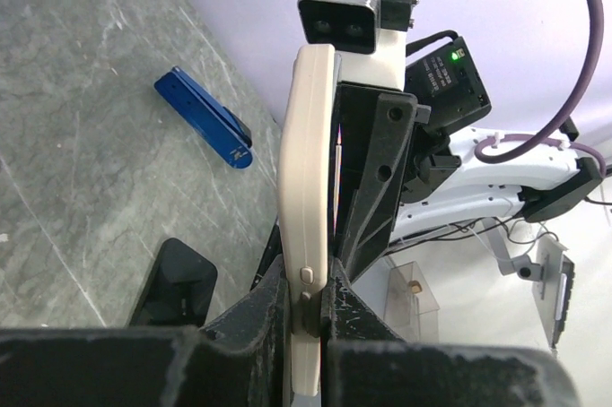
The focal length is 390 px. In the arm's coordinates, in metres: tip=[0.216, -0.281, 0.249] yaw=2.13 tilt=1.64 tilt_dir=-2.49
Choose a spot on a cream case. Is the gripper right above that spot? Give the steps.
Cream case: at (306, 179)
Going straight down, the gripper lands at: (11, 394)
Offset right in the picture ≈ -0.045 m (measured in the arm's xy plane; from this camera angle, the point appears right of the landing spot)
Offset up in the picture ≈ -0.017 m (measured in the arm's xy plane; from this camera angle, the point appears above the landing spot)
Picture right, in the arm's axes = (cos(yaw), sin(yaw)) = (cos(2.13), sin(2.13)) = (-0.531, 0.848)
Picture up, in the arm's axes = (-sin(yaw), cos(yaw)) = (-0.848, -0.531)
Move = offset right × picture right + offset up × picture up = -0.045 × (-0.531, 0.848) + (-0.017) × (-0.848, -0.531) = (0.038, -0.029) m
New position = tip + move = (0.216, -0.281) + (0.038, -0.029) = (0.254, -0.310) m
Length of the move = √(0.038² + (-0.029)²) = 0.048 m
Lined up (within 0.02 m)? 0.048 ≥ 0.02, so no
